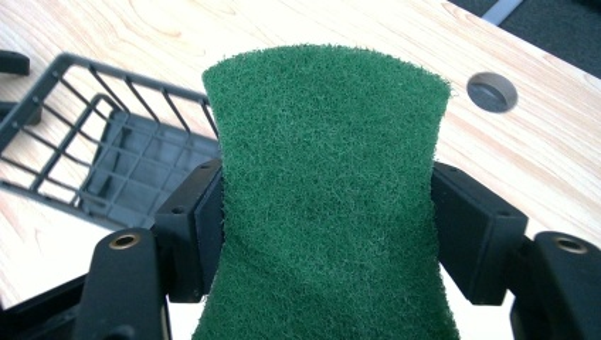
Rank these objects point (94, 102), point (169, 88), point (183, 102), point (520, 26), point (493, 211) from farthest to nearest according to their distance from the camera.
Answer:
point (520, 26)
point (183, 102)
point (94, 102)
point (169, 88)
point (493, 211)

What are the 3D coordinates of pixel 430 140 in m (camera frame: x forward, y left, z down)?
(0.084, -0.036, -0.008)

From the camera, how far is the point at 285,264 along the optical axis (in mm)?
77

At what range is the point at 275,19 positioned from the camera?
34.4 centimetres

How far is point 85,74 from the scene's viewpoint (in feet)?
1.041

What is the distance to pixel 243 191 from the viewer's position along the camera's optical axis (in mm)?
81

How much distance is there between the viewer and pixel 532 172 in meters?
0.275

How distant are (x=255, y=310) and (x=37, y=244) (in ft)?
0.886

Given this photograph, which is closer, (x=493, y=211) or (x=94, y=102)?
(x=493, y=211)

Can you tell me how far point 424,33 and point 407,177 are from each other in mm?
317

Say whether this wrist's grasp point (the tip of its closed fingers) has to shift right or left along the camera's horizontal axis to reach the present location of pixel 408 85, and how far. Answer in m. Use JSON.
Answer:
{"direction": "right", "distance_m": 0.021}

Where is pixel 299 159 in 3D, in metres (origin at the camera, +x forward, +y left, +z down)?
(0.080, 0.000, -0.003)

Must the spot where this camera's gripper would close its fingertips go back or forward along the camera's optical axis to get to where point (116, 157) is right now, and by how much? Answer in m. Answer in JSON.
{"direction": "forward", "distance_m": 0.129}

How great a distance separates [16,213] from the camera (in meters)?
0.260

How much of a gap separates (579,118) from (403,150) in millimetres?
328

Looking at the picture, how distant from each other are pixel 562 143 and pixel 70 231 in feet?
1.456

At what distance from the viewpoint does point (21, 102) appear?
0.181m

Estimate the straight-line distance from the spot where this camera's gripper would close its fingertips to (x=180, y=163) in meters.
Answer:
0.163

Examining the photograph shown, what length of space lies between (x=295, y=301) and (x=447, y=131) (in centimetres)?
26.6

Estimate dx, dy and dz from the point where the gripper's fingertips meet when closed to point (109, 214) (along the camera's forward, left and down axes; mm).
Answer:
(127, 157, 29)

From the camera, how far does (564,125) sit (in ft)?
0.963

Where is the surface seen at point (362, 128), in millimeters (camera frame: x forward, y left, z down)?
(81, -16, -11)

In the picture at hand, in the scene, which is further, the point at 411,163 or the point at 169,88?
the point at 169,88

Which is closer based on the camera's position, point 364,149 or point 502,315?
point 364,149

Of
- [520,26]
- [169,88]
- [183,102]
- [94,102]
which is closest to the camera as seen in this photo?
[169,88]

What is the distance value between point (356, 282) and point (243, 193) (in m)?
0.036

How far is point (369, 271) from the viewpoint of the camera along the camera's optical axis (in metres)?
0.077
